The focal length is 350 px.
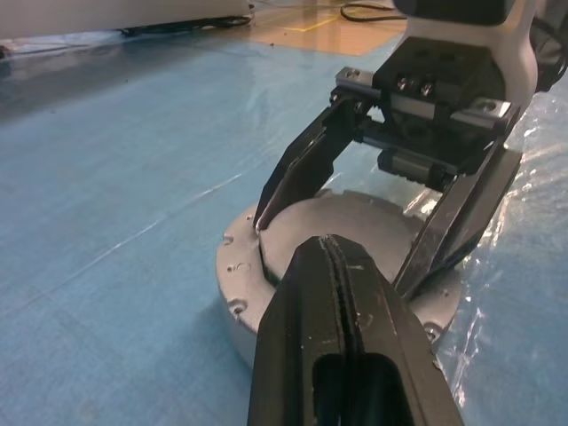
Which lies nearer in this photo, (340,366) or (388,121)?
(340,366)

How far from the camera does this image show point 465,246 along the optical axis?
0.110m

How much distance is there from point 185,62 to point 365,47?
261 millimetres

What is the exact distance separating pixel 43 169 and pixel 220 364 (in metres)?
0.232

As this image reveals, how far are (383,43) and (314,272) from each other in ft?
1.777

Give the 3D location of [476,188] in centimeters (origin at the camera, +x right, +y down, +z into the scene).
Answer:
(6.5, -0.9, 11.8)

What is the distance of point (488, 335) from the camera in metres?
0.144

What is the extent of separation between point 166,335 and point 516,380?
14.1cm

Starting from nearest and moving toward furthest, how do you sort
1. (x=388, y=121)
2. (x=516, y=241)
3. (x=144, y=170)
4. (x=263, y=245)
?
(x=263, y=245) → (x=388, y=121) → (x=516, y=241) → (x=144, y=170)

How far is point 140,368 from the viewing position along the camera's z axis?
14.1 cm

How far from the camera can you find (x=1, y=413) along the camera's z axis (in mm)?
131

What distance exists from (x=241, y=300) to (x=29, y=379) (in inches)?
3.85

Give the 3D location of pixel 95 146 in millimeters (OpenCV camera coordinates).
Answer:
(-165, -60, 301)

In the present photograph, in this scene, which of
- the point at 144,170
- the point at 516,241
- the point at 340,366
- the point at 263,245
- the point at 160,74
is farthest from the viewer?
the point at 160,74

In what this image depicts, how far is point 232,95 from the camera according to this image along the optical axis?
1.255 feet

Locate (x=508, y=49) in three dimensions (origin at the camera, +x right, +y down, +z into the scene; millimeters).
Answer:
(88, -66, 135)

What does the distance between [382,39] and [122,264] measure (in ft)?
1.729

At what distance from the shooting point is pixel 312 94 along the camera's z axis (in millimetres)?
372

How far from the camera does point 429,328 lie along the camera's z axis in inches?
4.34

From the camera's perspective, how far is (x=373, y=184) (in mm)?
233

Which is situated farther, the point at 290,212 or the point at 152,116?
the point at 152,116

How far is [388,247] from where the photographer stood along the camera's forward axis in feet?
0.427
